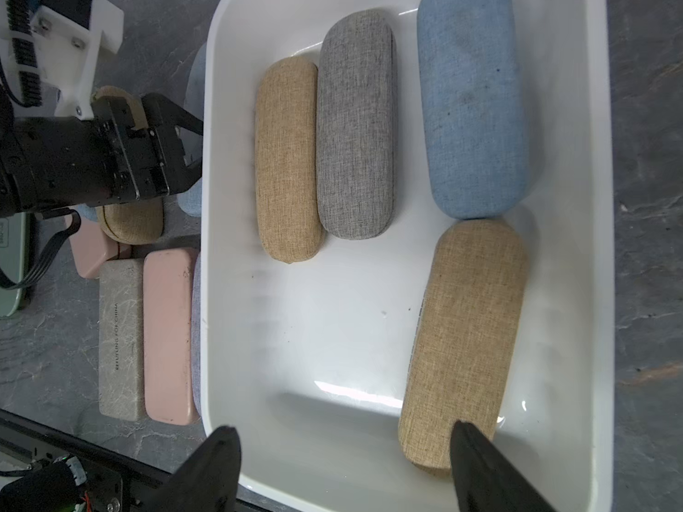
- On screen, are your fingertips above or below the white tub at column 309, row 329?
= below
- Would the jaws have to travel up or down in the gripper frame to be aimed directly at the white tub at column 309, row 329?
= down
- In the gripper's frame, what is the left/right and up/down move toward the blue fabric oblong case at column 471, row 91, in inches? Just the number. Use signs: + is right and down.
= [3.1, -3.6]
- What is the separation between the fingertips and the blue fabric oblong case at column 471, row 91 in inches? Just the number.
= 7.8
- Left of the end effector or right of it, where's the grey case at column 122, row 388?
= left
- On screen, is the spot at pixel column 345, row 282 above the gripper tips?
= yes
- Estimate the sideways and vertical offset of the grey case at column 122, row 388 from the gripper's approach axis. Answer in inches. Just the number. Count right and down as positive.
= [-9.4, 6.7]
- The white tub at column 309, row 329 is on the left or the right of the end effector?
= left
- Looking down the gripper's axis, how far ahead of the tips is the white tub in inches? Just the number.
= 6.3
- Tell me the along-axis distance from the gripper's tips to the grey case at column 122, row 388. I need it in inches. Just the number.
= 6.9
